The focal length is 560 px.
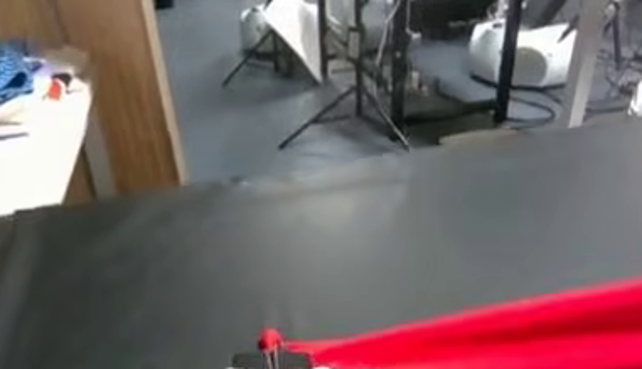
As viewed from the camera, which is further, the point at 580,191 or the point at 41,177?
the point at 41,177

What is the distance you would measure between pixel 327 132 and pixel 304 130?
115mm

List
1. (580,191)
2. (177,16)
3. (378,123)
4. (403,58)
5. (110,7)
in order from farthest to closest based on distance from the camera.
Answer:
(177,16)
(378,123)
(403,58)
(110,7)
(580,191)

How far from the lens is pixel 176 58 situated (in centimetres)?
383.3

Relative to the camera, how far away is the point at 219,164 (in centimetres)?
243.1

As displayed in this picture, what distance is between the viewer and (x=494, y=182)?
1.797 feet

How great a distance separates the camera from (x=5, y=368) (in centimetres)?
35.2

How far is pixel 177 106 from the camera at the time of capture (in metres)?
3.048

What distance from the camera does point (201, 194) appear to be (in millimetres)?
550

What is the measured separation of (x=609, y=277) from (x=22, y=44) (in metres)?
0.914

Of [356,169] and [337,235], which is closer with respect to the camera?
[337,235]

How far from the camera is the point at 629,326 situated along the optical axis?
12.65 inches

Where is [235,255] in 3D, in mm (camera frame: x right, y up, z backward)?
(-73, -60, -460)

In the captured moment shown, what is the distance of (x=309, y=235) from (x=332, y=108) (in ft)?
7.830

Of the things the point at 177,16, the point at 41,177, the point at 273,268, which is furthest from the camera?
the point at 177,16

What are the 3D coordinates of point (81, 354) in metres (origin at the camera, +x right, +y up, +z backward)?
(-0.168, -0.119, -0.362)

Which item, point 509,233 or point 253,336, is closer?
point 253,336

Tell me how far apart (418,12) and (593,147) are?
136.31 inches

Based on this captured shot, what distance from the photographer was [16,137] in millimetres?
723

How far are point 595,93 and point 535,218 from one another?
2584 mm

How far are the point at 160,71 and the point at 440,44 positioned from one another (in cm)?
299.3

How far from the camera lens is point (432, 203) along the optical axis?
52.2cm

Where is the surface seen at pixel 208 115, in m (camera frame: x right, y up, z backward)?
(-0.605, 0.363, -2.918)
